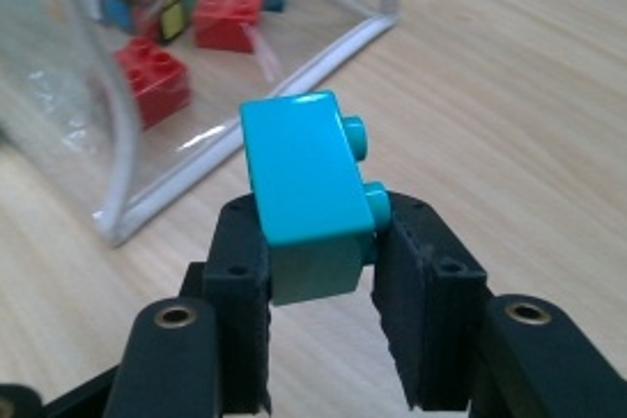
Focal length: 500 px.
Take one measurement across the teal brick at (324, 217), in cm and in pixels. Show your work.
True span ≈ 4.0 cm
Opposite edges: (300, 94), (339, 292)
Span in the image = sqrt((339 - 300)^2 + (292 - 94)^2) = 202 px
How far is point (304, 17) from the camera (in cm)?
28.2
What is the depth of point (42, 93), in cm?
22.8
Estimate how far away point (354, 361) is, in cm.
16.3
